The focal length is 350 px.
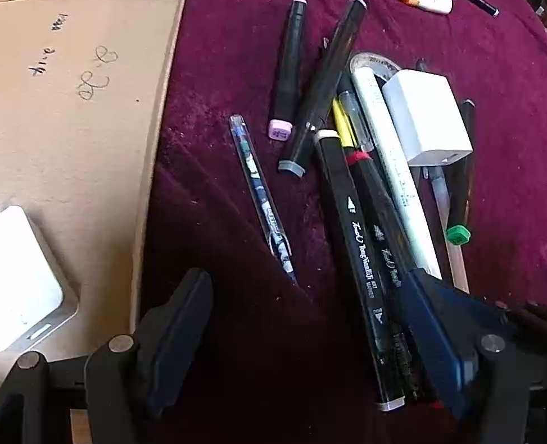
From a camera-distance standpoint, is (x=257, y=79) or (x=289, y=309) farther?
(x=257, y=79)

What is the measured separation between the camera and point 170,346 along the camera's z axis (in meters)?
0.084

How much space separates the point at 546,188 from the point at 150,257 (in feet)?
1.090

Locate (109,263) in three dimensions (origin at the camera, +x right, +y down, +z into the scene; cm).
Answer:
(-7.5, 2.1, 14.6)

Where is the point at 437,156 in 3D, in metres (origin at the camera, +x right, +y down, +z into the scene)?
(0.102, -0.039, 0.195)

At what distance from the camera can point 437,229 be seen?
0.669 ft

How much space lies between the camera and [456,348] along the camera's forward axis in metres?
0.073

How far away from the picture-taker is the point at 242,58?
223mm

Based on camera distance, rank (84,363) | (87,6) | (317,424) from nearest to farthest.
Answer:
(84,363) → (317,424) → (87,6)

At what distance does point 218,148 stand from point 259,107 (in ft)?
0.134

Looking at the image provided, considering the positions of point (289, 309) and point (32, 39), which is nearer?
point (289, 309)

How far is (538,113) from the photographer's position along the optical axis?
0.996ft

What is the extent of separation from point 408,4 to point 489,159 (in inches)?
8.35

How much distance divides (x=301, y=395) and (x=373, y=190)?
0.368 ft

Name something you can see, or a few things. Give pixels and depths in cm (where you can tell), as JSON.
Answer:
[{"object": "white charger", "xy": [8, 281]}, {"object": "cardboard tray", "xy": [84, 40], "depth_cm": 19.3}]

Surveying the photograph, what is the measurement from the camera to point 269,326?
0.512 ft

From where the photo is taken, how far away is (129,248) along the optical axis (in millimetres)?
151

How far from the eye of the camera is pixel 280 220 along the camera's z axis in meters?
0.180
